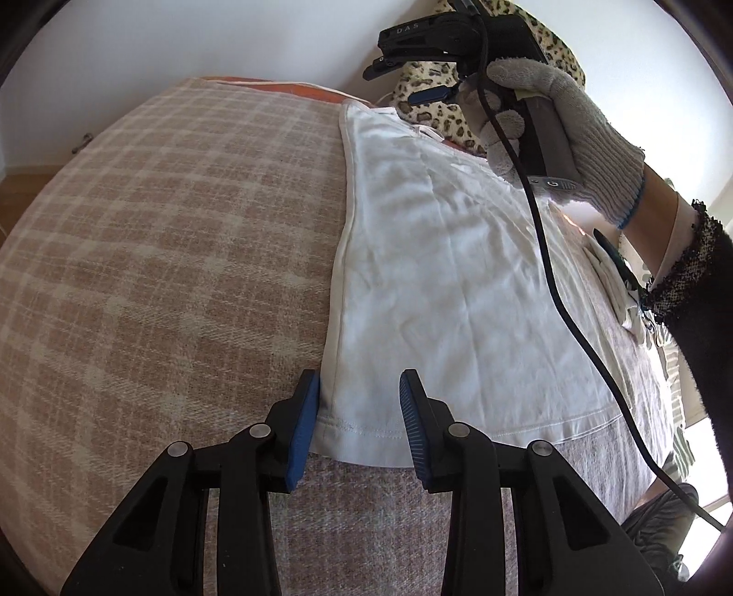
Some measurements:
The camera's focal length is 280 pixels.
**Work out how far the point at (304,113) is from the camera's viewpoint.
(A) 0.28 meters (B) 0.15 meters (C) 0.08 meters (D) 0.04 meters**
(A)

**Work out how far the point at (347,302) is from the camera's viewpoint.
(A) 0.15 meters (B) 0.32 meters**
(A)

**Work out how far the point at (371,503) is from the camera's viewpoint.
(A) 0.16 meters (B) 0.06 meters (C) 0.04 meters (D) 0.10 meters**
(D)

